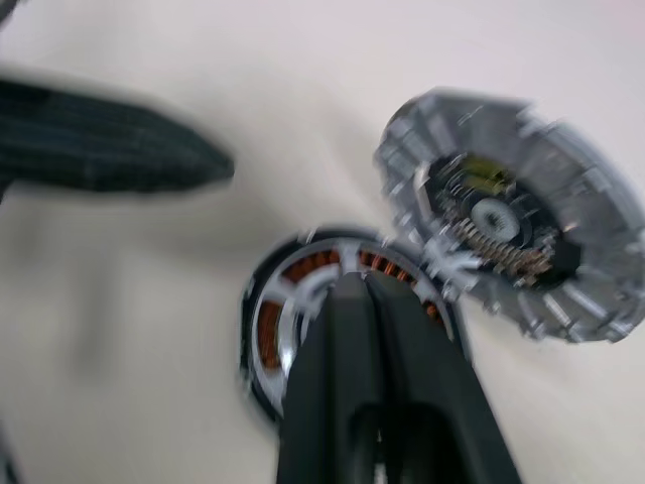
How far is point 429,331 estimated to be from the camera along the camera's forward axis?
69mm

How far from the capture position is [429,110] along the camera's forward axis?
11.4 cm

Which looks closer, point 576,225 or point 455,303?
point 576,225

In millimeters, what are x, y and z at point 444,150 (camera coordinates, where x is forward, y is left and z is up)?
(123, -39, 28)

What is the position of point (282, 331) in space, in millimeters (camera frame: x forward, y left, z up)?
(150, 14, -33)

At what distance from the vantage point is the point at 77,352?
0.153 meters

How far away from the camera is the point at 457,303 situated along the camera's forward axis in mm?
165

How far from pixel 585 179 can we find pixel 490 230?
0.147 feet

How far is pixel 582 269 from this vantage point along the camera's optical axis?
0.356 ft

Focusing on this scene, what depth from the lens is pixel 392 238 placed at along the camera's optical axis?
0.203m

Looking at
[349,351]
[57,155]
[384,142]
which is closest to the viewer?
[349,351]

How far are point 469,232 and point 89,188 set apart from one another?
0.121 meters

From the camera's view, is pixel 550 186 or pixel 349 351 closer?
pixel 349 351

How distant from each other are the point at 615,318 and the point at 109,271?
181 millimetres

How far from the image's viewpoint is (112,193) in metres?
0.111

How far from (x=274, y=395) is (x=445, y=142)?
3.96 inches

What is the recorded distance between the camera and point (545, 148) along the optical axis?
93 millimetres

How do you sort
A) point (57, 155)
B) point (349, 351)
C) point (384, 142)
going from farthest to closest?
point (384, 142)
point (57, 155)
point (349, 351)

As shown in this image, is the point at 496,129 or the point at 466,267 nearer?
the point at 496,129

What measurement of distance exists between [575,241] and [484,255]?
3.9 cm

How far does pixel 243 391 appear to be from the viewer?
0.156 meters

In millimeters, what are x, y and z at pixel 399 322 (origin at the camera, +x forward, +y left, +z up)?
(69, -14, -14)
